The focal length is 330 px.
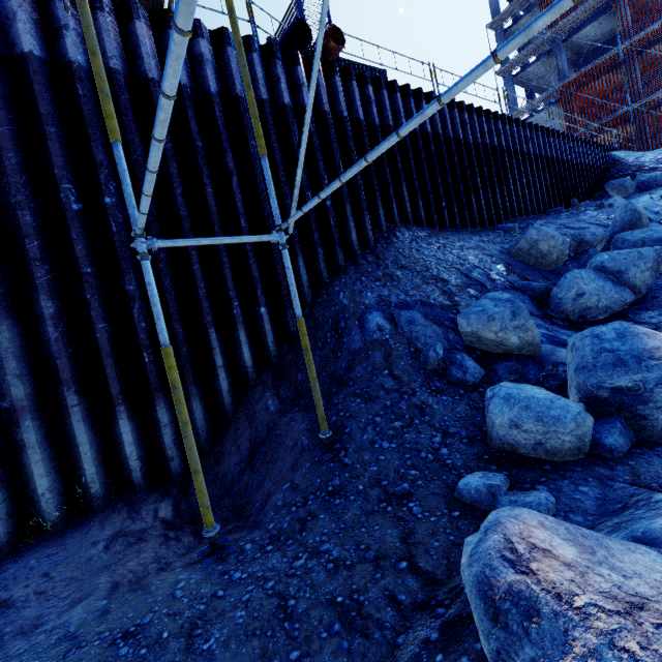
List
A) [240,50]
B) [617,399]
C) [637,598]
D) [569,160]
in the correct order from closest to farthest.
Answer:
[637,598] → [617,399] → [240,50] → [569,160]

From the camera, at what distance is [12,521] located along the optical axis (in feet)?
13.6

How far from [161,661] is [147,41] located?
782 cm

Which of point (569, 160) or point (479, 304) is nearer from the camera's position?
point (479, 304)

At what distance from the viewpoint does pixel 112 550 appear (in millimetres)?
3824

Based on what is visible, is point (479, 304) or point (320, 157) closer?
point (479, 304)

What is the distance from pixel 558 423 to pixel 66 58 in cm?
769

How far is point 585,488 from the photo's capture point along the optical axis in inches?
101

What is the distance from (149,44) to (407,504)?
301 inches

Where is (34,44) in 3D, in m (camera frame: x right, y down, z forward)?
(-4.10, -3.96, 4.58)

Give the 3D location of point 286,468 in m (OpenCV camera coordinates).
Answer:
(-0.59, 1.80, 4.35)

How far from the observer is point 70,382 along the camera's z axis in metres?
4.49

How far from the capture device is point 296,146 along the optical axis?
6770 millimetres

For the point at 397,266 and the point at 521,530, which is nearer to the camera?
the point at 521,530

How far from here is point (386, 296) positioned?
6.43 metres

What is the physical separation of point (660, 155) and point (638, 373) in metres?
21.8

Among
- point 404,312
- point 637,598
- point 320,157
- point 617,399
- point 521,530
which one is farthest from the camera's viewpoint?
point 320,157

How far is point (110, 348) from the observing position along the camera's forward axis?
4.77 m

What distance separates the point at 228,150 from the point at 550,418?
6309mm

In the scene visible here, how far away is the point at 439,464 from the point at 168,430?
398 centimetres

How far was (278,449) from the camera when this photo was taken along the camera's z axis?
480 centimetres

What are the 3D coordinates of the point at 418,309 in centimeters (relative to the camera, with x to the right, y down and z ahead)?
(162, -39, 612)

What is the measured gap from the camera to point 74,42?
15.8 ft
